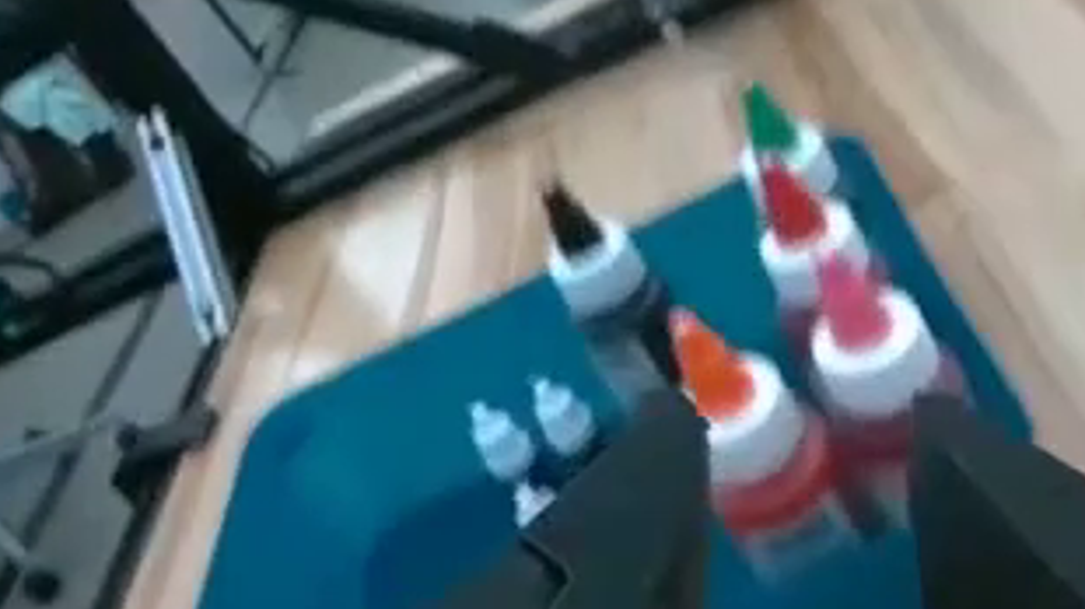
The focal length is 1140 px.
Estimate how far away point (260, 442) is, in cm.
41.0
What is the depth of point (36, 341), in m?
0.796
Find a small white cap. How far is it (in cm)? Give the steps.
Pixel: (880, 376)
Edges: (825, 384), (928, 332)
Size in pixels = √((928 - 825)² + (384 - 332)²) = 115 px
True size ≈ 2.6 cm
Depth = focal length × true size / size in pixels = 1140 × 2.6 / 115 = 25.8 cm
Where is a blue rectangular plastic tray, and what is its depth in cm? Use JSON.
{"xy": [365, 519], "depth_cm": 44.3}
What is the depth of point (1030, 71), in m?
0.508
